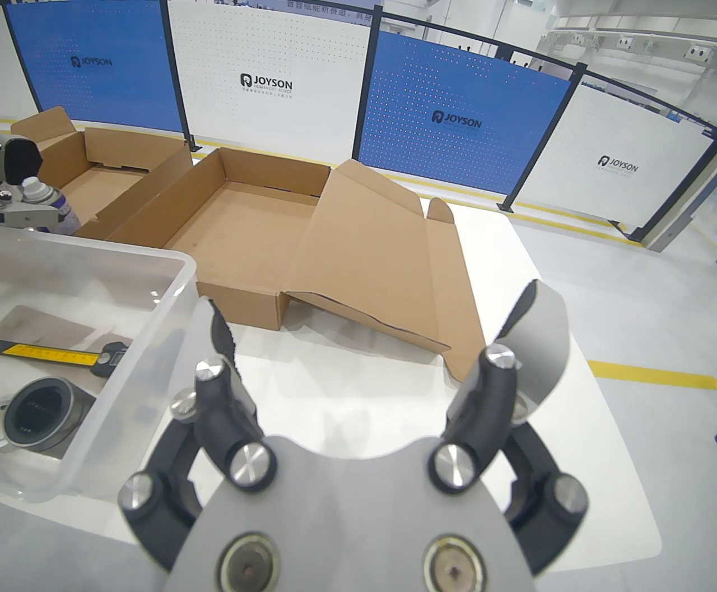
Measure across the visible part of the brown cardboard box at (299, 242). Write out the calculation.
Real span ≈ 47.9 cm
Edges: (146, 204), (470, 286)
Apparent span = sqrt((470 - 146)^2 + (286 - 204)^2) = 334 px
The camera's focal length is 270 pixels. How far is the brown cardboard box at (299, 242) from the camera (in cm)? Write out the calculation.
Depth = focal length * real span / apparent span = 270 * 47.9 / 334 = 38.7 cm
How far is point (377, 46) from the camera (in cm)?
179.1
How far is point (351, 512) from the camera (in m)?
0.052
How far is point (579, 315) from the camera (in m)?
1.571
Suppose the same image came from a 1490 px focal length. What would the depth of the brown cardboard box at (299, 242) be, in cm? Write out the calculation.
Depth = focal length * real span / apparent span = 1490 * 47.9 / 334 = 213.7 cm
